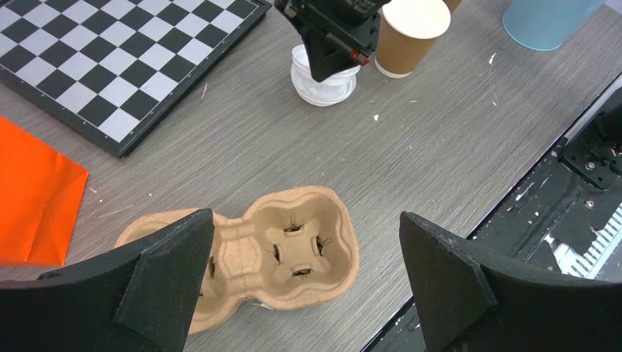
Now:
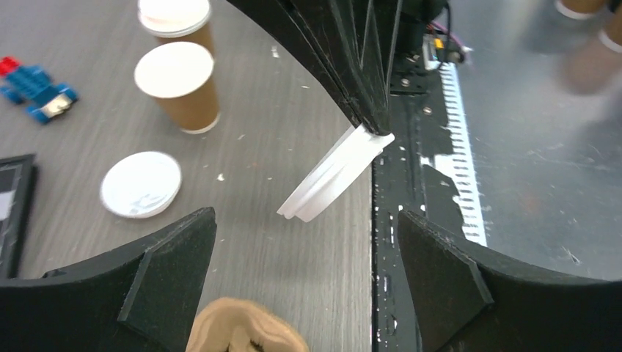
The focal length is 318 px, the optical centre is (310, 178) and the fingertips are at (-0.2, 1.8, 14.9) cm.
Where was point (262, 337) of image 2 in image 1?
[333, 239]
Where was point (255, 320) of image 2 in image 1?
[340, 223]
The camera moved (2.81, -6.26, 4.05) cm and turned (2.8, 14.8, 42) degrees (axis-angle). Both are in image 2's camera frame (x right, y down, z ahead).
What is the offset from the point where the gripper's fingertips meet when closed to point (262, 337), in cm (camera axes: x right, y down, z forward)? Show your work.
Match in image 1: (333, 239)
Lens distortion: small
Corrected for the turn = (333, 239) rotated by (-2.8, -14.8, -42) degrees = (298, 251)
Shift in y = 251 − 337 = -86 px
Pixels from centre = 251 − 178 = 73 px
Depth = (focal length × move down − pixels from centre × move ahead) ÷ shift = (318 × (-6.26) − 73 × 4.05) ÷ (-86) = (-1990.68 − 295.65) ÷ (-86) = -2286.33 ÷ (-86) = 26.6 cm
Right of the camera ≈ -4.1 cm
Down from the camera ≈ 13.5 cm
Offset = (right, down, depth) − fingertips = (-4.1, 13.5, 26.6) − (-0.2, 1.8, 14.9) = (-3.9, 11.7, 11.7) cm
Between the fingers? no
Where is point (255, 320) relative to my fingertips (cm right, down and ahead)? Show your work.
Match in image 1: (340, 223)
Lens distortion: small
Corrected for the turn = (340, 223) rotated by (-2.8, -14.8, -42) degrees = (293, 235)
Shift in y = 235 − 320 = -85 px
Pixels from centre = 235 − 178 = 57 px
Depth = (focal length × move down − pixels from centre × move ahead) ÷ shift = (318 × (-6.26) − 57 × 4.05) ÷ (-85) = (-1990.68 − 230.85) ÷ (-85) = -2221.53 ÷ (-85) = 26.1 cm
Right of the camera ≈ -4.6 cm
Down from the camera ≈ 11.8 cm
Offset = (right, down, depth) − fingertips = (-4.6, 11.8, 26.1) − (-0.2, 1.8, 14.9) = (-4.4, 10.0, 11.2) cm
Between the fingers? no
